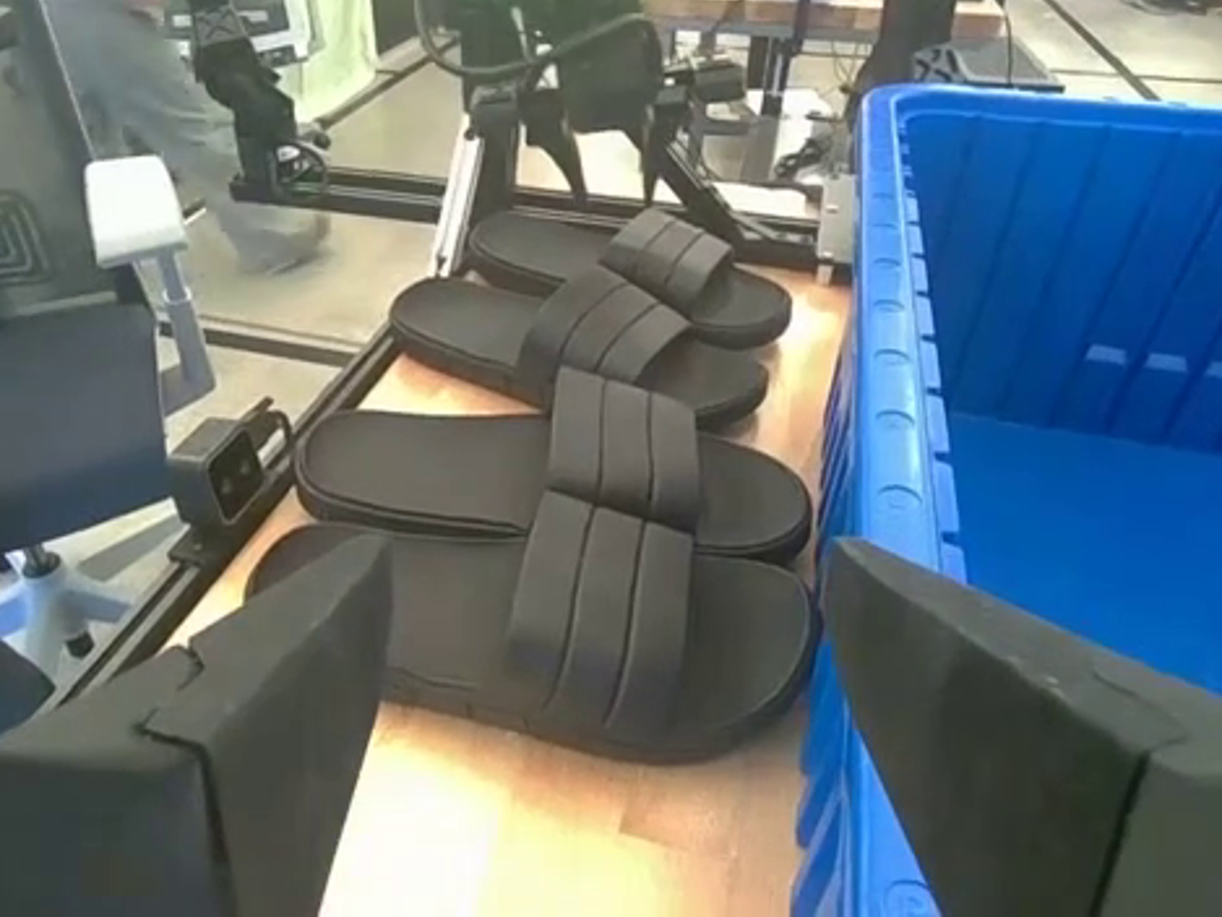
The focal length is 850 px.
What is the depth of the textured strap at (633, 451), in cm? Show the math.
Real span ≈ 7.8 cm
Edges: (554, 428), (699, 470)
Span in the image = √((699 − 554)² + (470 − 428)²) = 151 px
Depth = focal length × real span ÷ span in the image = 850 × 7.8 ÷ 151 = 43.9 cm
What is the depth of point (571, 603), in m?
0.35
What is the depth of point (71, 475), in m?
1.04
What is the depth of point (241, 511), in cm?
47.0
